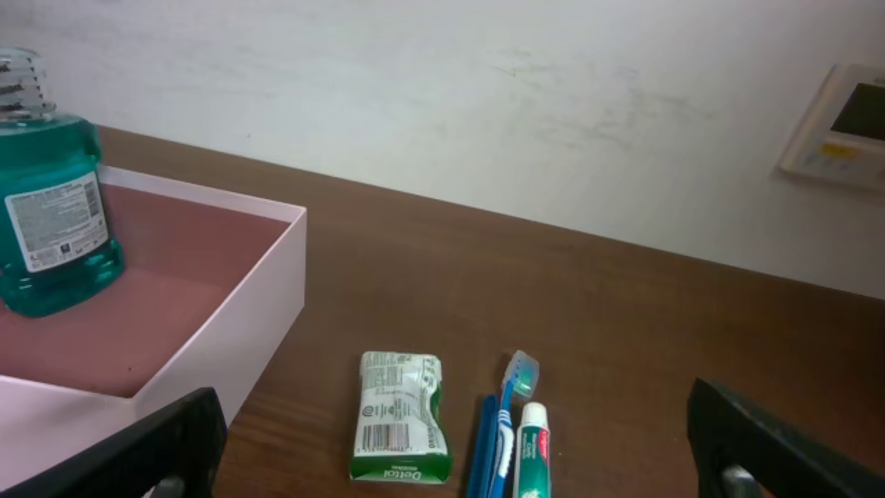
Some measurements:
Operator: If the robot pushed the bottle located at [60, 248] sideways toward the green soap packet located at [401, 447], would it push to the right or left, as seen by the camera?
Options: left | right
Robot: right
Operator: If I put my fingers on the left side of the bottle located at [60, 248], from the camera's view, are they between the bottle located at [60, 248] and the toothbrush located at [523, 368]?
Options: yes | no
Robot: no
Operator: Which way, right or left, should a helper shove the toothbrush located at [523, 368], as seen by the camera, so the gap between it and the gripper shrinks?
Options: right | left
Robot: left
